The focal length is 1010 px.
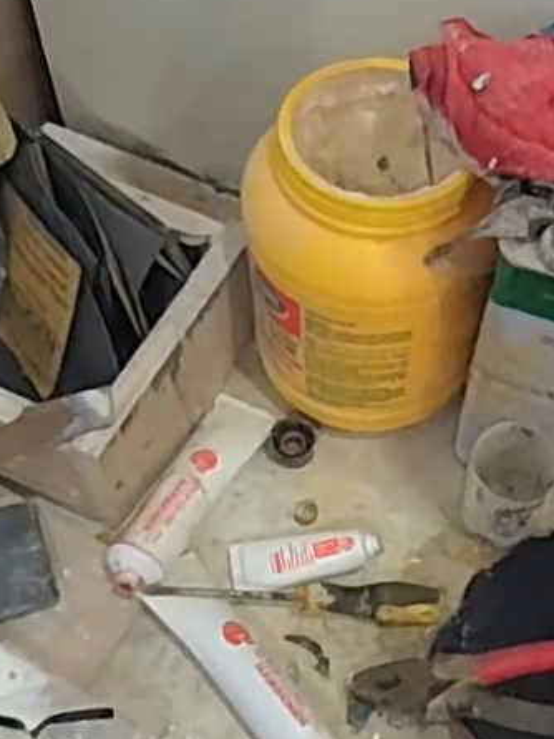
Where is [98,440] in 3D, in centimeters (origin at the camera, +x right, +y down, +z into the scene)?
(-10.2, 4.3, 60.3)

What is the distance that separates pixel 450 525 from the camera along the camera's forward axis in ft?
2.25

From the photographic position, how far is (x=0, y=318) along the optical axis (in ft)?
2.40

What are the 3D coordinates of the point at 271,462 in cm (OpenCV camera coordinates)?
(-0.2, 6.7, 71.5)

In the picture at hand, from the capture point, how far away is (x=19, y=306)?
715mm

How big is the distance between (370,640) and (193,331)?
23.0 centimetres

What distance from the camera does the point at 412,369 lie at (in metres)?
0.64

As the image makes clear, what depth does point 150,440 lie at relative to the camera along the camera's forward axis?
655mm

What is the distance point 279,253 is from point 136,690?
280 mm

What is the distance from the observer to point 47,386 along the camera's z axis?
0.71 m

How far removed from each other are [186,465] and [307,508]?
3.46 inches

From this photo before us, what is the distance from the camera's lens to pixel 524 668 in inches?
22.20

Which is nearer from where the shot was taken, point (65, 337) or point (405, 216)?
point (405, 216)

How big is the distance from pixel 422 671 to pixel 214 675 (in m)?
0.13

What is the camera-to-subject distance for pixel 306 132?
2.097 ft

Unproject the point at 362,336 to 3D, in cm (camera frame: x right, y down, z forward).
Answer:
(5.3, -1.9, 61.3)

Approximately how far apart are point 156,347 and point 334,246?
135 mm

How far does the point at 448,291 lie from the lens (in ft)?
1.91

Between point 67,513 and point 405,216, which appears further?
point 67,513

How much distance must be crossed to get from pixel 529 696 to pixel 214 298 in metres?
0.32
